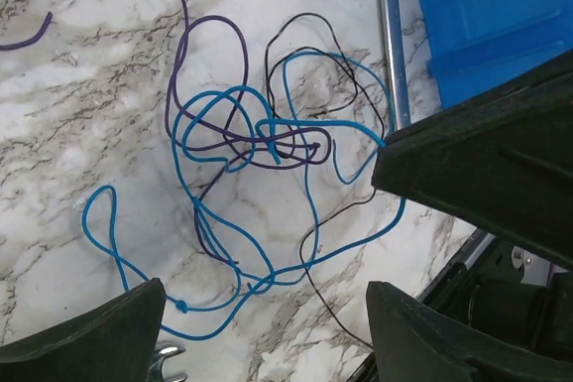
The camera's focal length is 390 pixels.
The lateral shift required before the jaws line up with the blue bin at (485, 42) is 16.1 centimetres right.
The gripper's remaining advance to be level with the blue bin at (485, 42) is 22.7 centimetres.
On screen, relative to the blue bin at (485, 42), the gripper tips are lower.
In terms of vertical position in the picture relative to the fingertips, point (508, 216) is further up.
